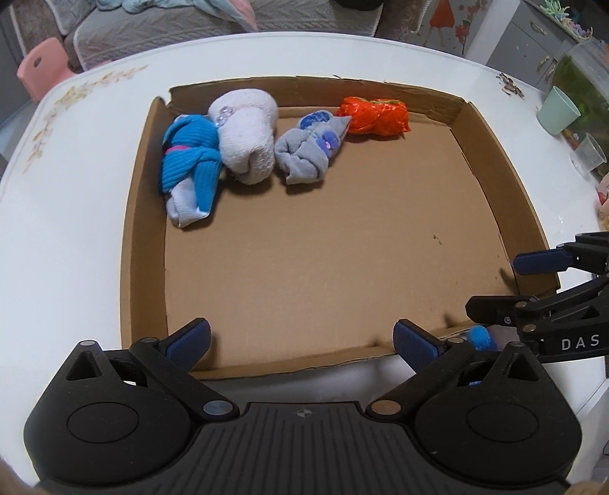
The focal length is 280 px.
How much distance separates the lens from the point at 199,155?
18.1cm

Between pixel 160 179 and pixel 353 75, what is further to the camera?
pixel 353 75

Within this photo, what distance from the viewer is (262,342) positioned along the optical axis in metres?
0.184

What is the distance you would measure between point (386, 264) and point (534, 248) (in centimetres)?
14.8

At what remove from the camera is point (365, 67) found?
32.2 cm

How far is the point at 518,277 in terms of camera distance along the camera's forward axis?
0.219 metres

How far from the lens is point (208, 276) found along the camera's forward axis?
0.195m

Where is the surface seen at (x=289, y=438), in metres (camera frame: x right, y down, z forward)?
(-0.003, 0.038, 0.050)

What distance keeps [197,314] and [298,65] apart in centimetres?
31.6

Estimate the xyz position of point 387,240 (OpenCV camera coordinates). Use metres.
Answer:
(0.066, -0.012, 0.220)

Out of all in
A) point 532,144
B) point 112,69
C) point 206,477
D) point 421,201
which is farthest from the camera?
point 532,144

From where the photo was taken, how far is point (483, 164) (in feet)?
0.811

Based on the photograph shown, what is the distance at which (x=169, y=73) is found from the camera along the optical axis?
28.4cm

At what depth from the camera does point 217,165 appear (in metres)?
0.190

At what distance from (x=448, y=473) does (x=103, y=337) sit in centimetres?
22.7

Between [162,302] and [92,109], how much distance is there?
11.58 inches

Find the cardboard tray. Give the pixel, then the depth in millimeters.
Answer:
(144, 236), 167 millimeters

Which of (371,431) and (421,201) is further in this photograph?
(421,201)

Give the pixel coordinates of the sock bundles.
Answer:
[228, 149]
